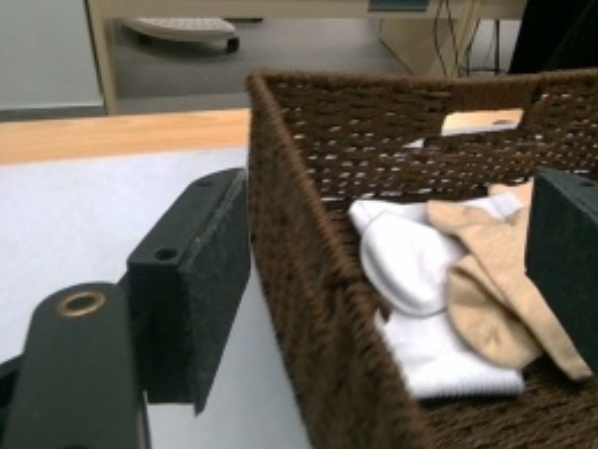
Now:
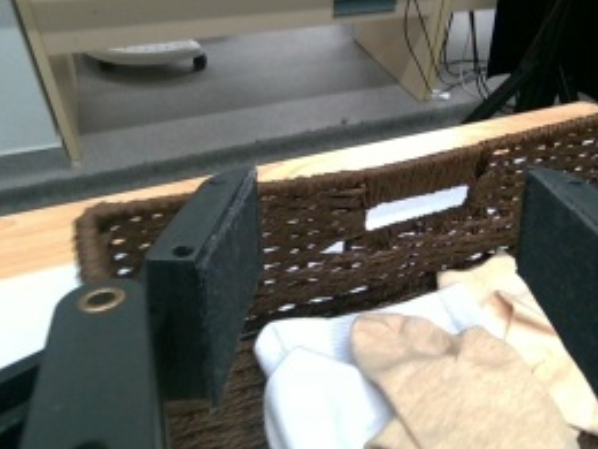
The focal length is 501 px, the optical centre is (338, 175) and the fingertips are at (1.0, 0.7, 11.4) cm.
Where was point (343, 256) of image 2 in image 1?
[422, 151]
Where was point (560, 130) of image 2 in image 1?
out of view
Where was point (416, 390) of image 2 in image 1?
[485, 238]
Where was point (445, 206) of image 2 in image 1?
[502, 127]
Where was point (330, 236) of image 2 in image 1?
[415, 131]
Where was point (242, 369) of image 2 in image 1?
[336, 230]
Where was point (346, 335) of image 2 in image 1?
[421, 212]
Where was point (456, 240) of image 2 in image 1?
[508, 157]
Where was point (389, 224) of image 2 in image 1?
[459, 134]
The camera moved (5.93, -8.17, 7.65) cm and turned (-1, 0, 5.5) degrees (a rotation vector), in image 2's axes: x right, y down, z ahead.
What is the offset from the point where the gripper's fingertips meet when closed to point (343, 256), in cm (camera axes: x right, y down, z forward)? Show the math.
Match in image 1: (422, 151)
Lens distortion: small
Without the rotation = (422, 151) rotated by (1, 0, -5.5) degrees = (419, 134)
Disparity in y = 134 - 256 = -122 px
Pixels from centre = 134 - 175 = -41 px
Depth = (focal length * move down - pixels from centre * move ahead) / disparity = (501 * (-8.17) - (-41) * 7.65) / (-122) = (-4093.17 - (-313.65)) / (-122) = -3779.52 / (-122) = 31.0 cm
Right of the camera = (x - centre x) * depth / focal length = (343 - 338) * 31.0 / 501 = 0.3 cm
Down from the camera = (y - centre y) * depth / focal length = (256 - 175) * 31.0 / 501 = 5.0 cm
From the fingertips = (right, down, depth) - fingertips = (0.3, 5.0, 31.0) - (1.0, 0.7, 11.4) = (-0.7, 4.3, 19.6) cm
If I closed now, would that point be between the fingertips? no
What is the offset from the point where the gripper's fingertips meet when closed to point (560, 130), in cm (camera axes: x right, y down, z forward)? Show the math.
Match in image 1: out of view, so can't triangulate
Depth ≈ 33.9 cm
Right of the camera = (x - centre x) * depth / focal length = (560 - 338) * 33.9 / 501 = 15.0 cm
Down from the camera = (y - centre y) * depth / focal length = (130 - 175) * 33.9 / 501 = -3.0 cm
From the fingertips = (right, down, depth) - fingertips = (15.0, -3.0, 33.9) - (1.0, 0.7, 11.4) = (14.0, -3.7, 22.5) cm
If I closed now, would that point be between the fingertips? no
